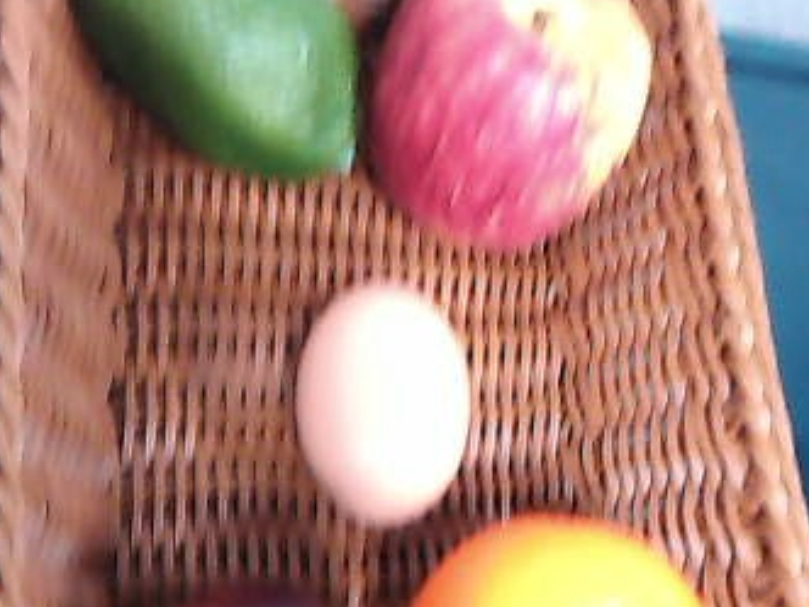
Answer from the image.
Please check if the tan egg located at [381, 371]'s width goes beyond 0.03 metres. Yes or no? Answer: Yes
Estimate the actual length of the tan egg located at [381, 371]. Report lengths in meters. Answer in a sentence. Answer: Based on the photo, the length of the tan egg located at [381, 371] is estimated at 0.060 metres.
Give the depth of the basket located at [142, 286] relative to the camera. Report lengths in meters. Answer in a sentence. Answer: In camera coordinates, the basket located at [142, 286] has a depth of 0.292 metres.
